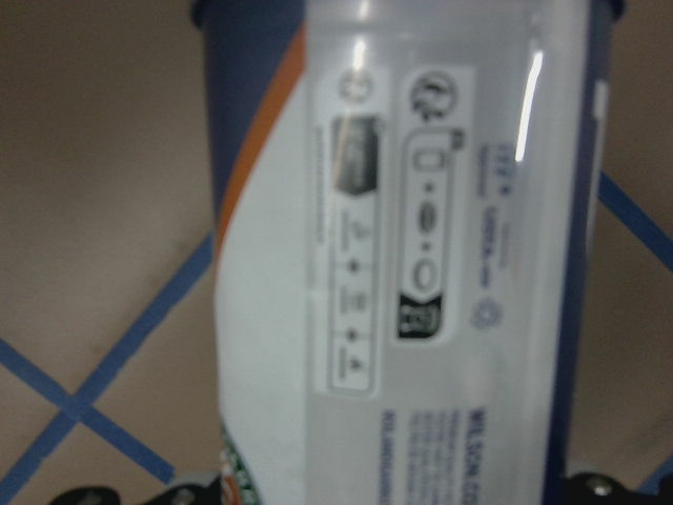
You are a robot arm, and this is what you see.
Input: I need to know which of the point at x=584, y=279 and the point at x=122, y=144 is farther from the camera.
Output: The point at x=122, y=144.
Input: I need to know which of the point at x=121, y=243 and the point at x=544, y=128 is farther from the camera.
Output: The point at x=121, y=243.
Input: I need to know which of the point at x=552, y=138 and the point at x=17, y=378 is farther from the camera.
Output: The point at x=17, y=378.
